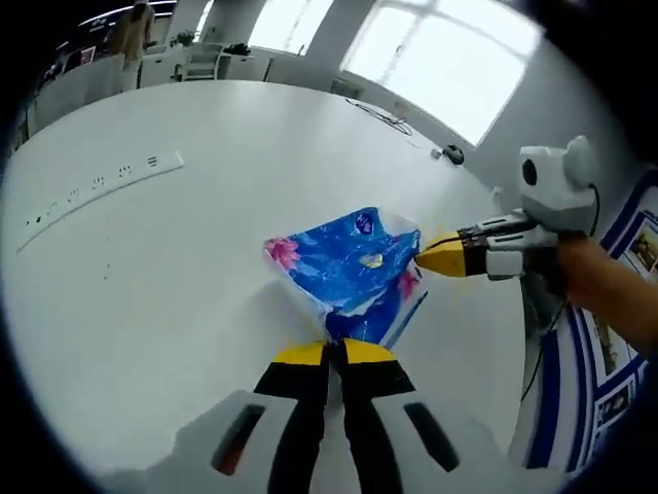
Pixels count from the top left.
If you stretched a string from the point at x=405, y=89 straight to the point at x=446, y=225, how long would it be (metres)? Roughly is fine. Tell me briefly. Best guess: 2.06 meters.
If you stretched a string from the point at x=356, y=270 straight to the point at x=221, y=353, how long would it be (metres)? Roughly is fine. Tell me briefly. Best guess: 0.11 meters.
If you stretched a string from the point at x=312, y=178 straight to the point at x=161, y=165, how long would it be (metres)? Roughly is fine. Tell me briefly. Best guess: 0.21 meters.
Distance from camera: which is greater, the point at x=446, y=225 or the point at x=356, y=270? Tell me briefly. The point at x=446, y=225, I'd say.
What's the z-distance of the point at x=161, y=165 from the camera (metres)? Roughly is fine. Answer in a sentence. The camera is 0.19 meters from the point at x=161, y=165.
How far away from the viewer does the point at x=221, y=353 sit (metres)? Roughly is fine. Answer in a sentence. It's 0.11 meters away.
